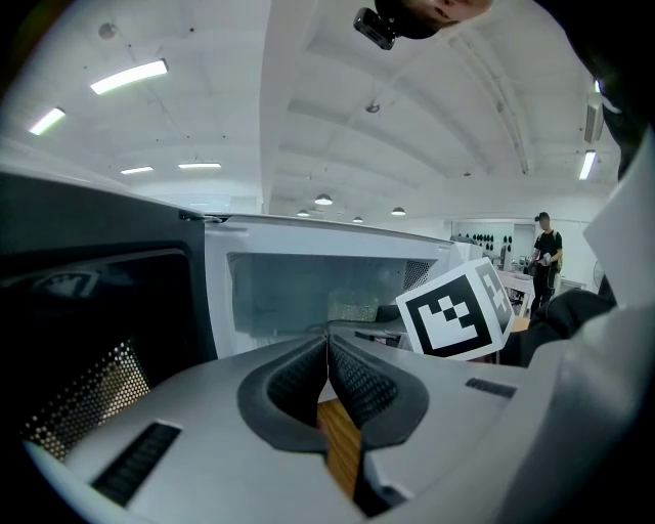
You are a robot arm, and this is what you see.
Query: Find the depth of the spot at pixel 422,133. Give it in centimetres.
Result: 297.0 cm
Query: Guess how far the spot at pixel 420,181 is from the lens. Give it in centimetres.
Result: 562.4 cm
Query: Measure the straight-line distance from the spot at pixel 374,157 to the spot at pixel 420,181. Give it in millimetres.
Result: 2688 mm
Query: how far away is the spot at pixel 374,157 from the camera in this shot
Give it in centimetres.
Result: 445.1 cm
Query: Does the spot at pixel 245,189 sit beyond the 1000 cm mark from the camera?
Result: No
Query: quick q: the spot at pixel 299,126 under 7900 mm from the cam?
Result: Yes
